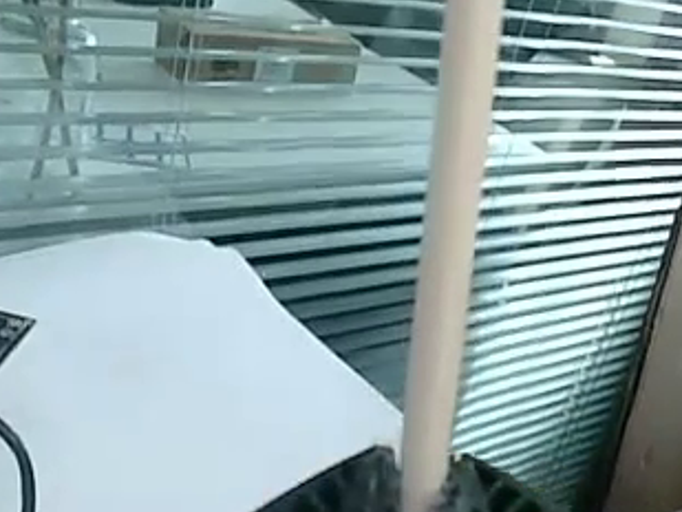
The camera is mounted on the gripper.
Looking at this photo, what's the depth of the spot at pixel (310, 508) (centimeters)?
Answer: 11.8
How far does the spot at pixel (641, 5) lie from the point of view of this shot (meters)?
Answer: 0.998
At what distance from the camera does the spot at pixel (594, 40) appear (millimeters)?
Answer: 984
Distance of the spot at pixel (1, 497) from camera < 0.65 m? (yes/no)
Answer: Yes.
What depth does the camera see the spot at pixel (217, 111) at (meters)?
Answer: 0.779
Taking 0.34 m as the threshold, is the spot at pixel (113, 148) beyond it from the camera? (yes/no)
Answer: Yes.
